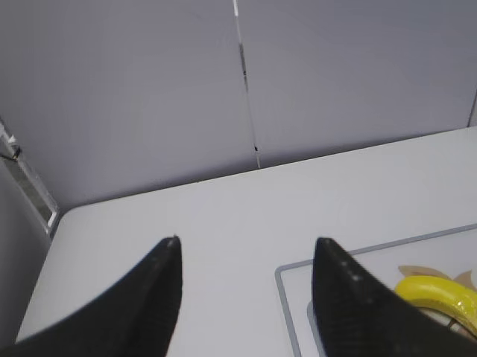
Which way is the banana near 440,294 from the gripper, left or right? Going by the photo, right.
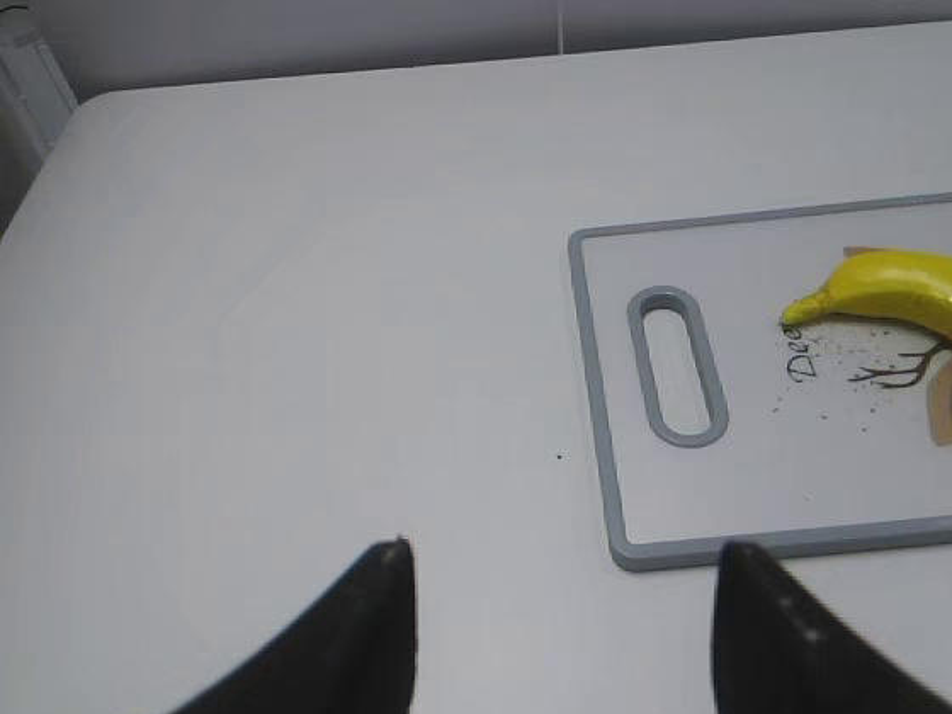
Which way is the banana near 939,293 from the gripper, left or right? Going by the photo, right.
